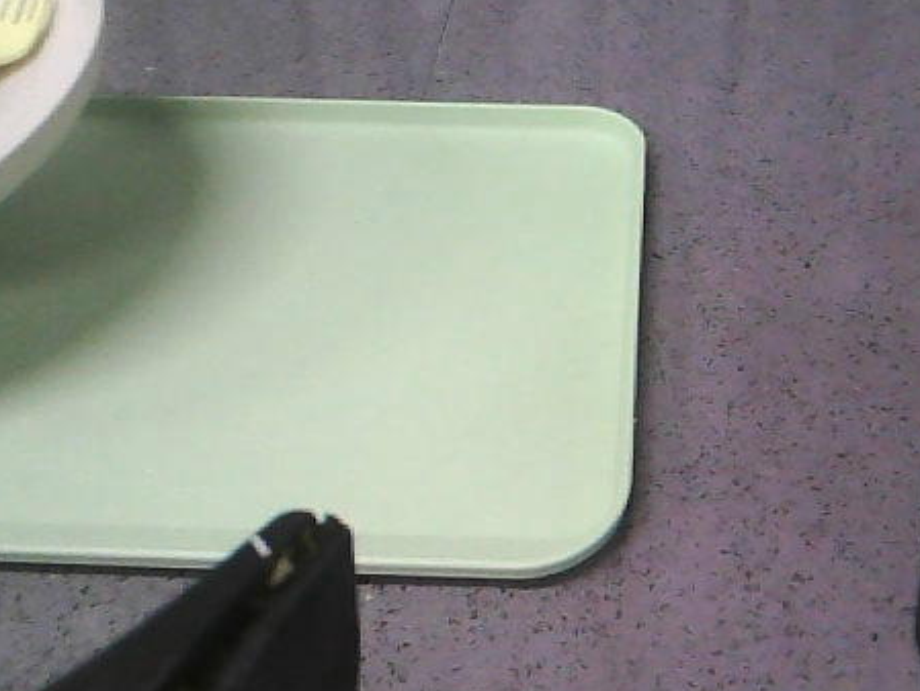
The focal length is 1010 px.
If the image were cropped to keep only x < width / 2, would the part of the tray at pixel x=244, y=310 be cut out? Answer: no
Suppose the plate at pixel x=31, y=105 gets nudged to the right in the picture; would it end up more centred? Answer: yes
